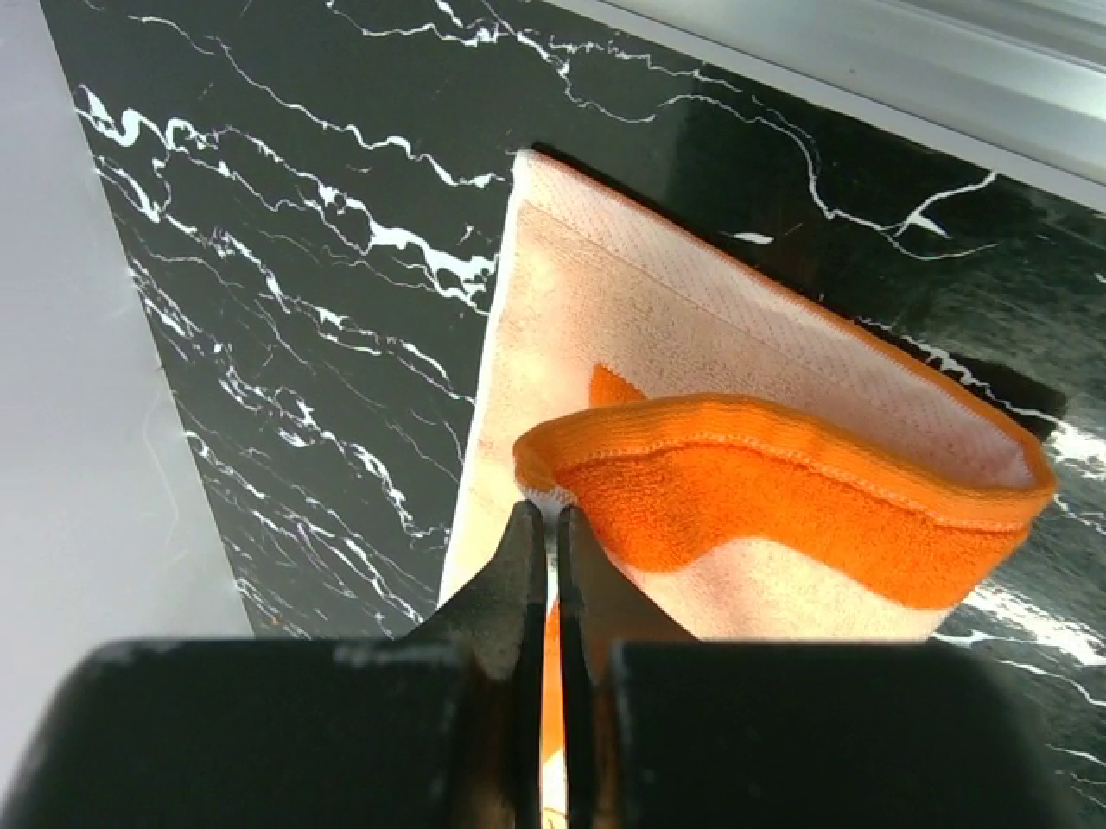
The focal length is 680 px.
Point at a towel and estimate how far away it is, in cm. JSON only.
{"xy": [773, 470], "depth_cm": 18.1}
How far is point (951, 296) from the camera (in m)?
0.163
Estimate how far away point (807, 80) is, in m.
0.156
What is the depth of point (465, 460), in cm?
31.4
